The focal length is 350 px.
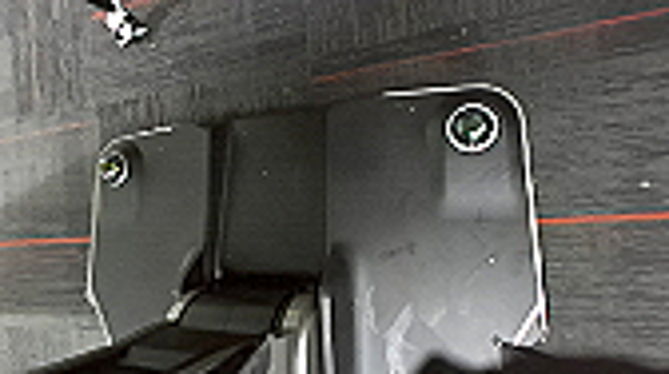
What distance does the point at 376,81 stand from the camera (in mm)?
725

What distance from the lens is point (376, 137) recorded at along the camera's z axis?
443mm

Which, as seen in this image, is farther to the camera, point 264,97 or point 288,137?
point 264,97

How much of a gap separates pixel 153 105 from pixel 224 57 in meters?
0.238

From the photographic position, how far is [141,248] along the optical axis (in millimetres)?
547

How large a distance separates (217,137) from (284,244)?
21.0 cm

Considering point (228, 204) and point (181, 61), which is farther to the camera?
point (181, 61)

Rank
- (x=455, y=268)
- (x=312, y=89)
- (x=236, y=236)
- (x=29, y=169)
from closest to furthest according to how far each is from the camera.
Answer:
(x=455, y=268) → (x=236, y=236) → (x=312, y=89) → (x=29, y=169)

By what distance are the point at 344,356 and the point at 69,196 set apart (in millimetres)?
972

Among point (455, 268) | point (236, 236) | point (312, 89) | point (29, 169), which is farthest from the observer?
point (29, 169)

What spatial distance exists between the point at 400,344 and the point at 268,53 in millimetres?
668

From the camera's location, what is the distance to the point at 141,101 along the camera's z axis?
2.998ft

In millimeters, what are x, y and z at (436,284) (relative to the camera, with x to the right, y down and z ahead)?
(127, 108, 397)

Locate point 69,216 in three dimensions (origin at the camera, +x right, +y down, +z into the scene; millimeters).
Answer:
(-732, 77, 991)

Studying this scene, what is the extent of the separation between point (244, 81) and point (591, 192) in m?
0.741

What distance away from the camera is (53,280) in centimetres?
100.7

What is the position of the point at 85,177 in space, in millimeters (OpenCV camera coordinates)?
(-674, -37, 974)

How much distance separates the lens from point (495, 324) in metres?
0.373

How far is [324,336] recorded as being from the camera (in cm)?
40.2

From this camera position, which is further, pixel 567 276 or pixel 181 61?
pixel 181 61

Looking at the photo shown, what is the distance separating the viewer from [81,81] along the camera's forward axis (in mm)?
984

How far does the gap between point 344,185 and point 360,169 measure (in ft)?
0.094

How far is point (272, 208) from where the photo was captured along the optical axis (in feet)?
1.685
